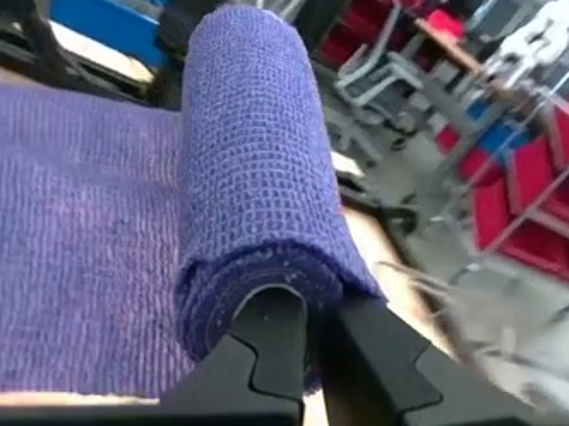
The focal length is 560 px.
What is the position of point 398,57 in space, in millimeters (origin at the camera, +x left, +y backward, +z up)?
(-771, -3774, 1063)

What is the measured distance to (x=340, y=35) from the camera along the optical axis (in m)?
4.345

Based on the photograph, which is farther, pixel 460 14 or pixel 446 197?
pixel 460 14

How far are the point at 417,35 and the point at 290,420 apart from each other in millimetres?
4303

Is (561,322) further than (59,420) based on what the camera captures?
Yes

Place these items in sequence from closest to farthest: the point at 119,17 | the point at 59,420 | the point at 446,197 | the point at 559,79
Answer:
the point at 59,420 < the point at 119,17 < the point at 559,79 < the point at 446,197

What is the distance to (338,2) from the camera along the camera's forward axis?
4.189 m

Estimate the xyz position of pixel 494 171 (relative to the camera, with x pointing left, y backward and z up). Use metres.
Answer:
(-1.246, -3.351, 0.247)

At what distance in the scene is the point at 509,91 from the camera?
334.3 centimetres

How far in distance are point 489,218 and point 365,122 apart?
109.9cm

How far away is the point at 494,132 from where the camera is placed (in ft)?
11.247

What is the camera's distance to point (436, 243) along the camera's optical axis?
11.336ft

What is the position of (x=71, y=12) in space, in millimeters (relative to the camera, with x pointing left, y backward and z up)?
(730, -1834, 686)

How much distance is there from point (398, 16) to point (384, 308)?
415.8 centimetres

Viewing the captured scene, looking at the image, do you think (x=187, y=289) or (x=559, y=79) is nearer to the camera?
(x=187, y=289)

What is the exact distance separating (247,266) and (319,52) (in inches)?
174.78

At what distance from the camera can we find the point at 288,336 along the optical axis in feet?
0.248

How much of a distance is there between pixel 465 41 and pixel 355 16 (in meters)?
0.844

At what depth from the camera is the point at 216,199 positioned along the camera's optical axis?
0.328 feet

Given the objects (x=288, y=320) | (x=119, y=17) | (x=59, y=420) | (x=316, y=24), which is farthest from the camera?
(x=316, y=24)

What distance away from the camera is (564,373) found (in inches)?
122.34

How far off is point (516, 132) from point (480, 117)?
9.92 inches

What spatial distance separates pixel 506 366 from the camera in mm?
2773
